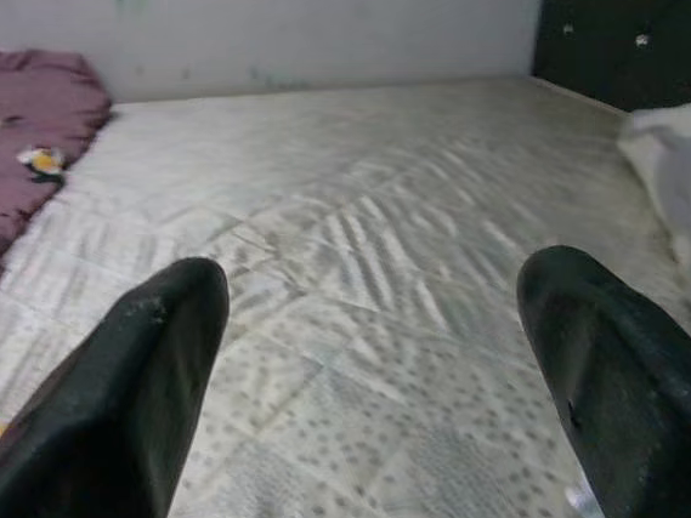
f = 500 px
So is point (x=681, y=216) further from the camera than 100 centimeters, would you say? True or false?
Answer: false
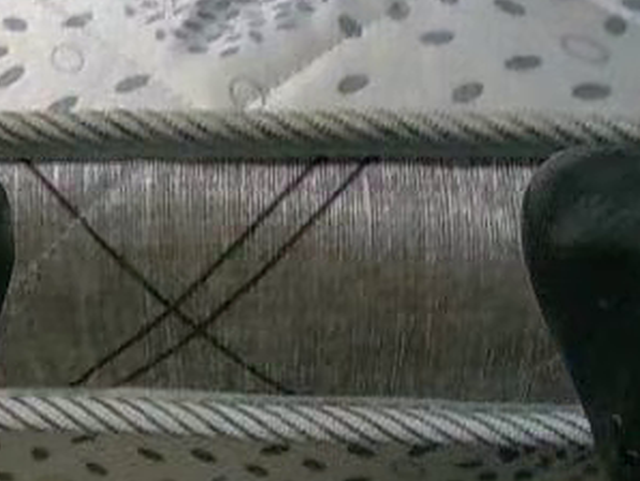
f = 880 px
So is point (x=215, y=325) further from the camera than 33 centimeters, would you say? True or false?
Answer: false
